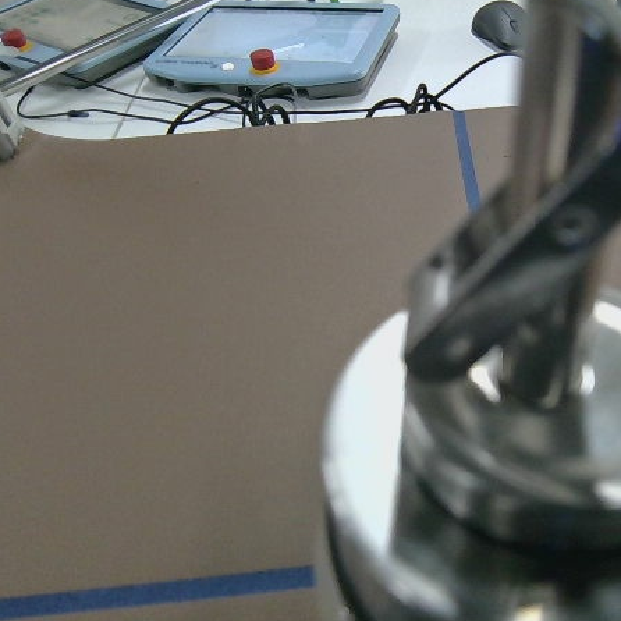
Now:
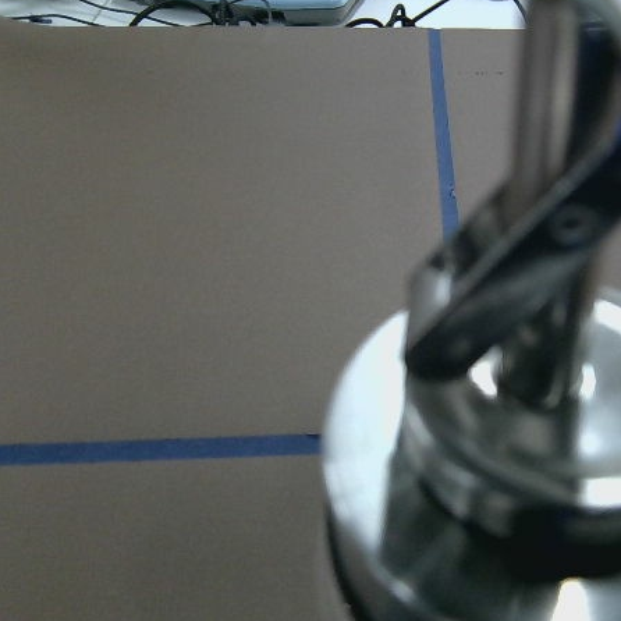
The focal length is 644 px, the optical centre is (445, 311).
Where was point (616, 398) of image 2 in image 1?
moved
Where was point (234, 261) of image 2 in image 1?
[297, 373]
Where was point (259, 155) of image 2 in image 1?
[307, 259]
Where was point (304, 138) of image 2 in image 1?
[347, 238]
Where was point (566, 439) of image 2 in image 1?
moved
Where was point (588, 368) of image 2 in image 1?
moved
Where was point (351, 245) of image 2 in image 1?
hidden
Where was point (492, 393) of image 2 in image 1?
moved
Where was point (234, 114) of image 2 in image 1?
[279, 218]
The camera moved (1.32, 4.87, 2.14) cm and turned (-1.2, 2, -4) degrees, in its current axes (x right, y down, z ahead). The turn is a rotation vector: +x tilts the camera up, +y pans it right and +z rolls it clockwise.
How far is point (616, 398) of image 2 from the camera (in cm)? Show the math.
In image 1: it moved, so can't triangulate
Depth by eye ≈ 15.5 cm
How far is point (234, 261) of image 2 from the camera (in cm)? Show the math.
In image 1: (297, 373)
Lens distortion: small
Corrected for the turn = (297, 373) rotated by (1.2, -2, 4) degrees = (270, 349)
Disparity in y = 349 - 261 = 88 px
Pixels from centre = 349 - 311 = 38 px
Depth = (focal length * move down - pixels from centre * move ahead) / disparity = (644 * 4.87 - 38 * 2.14) / 88 = (3136.28 - 81.32) / 88 = 3054.96 / 88 = 34.7 cm
